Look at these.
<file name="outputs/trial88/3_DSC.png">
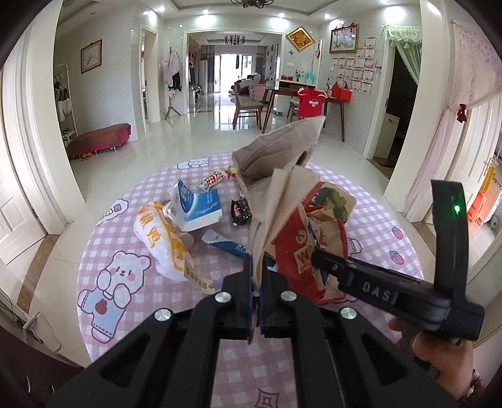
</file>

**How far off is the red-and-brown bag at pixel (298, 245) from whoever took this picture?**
183 mm

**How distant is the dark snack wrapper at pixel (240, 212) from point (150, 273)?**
142 mm

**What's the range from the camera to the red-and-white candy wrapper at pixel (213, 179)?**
323 mm

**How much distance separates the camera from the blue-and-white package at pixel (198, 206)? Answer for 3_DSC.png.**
262 mm

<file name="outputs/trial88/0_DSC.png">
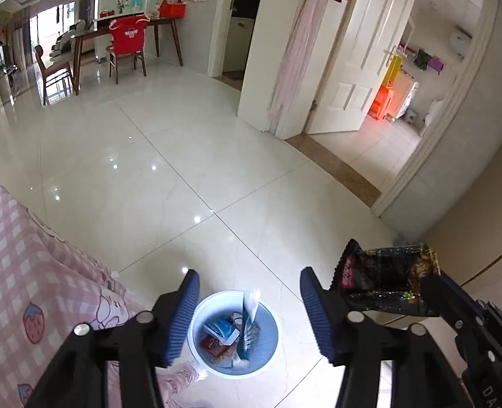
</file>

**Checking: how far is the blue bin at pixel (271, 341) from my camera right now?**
543 mm

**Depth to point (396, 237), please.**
1172 mm

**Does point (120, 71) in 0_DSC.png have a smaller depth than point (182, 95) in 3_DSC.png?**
Yes

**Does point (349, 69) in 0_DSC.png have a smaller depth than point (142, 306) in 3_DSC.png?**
No

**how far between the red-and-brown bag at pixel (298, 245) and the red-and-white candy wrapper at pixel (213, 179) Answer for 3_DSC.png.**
198 mm

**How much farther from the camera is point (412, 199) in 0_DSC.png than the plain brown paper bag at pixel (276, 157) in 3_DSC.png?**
898 mm

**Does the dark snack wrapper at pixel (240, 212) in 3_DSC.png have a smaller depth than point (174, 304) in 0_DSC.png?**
No

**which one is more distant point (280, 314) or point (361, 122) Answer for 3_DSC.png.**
Point (361, 122)

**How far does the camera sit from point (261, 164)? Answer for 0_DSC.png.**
1342 mm

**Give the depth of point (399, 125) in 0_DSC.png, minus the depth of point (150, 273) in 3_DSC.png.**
2518 mm

